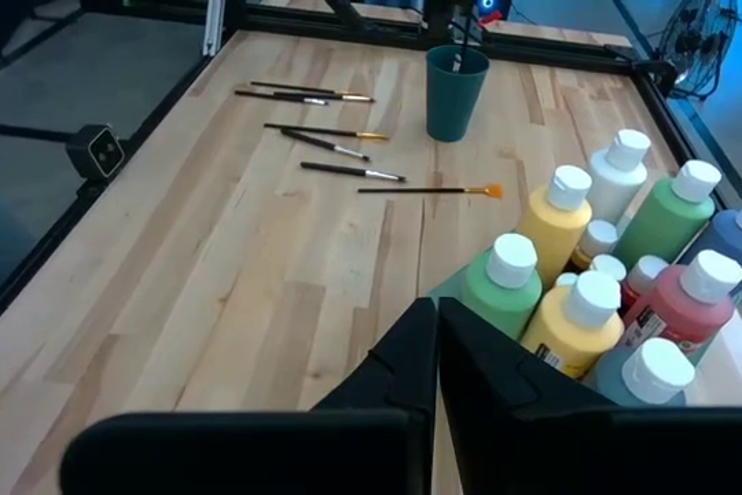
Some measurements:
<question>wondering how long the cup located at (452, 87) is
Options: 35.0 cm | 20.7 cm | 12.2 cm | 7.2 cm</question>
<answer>12.2 cm</answer>
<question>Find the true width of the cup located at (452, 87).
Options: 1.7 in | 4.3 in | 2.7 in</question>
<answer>2.7 in</answer>
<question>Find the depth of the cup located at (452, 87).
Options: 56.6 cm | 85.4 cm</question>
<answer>56.6 cm</answer>
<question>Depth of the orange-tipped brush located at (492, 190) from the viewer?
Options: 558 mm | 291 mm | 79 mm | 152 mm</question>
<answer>558 mm</answer>
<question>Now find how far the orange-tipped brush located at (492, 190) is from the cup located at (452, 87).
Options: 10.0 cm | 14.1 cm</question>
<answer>14.1 cm</answer>
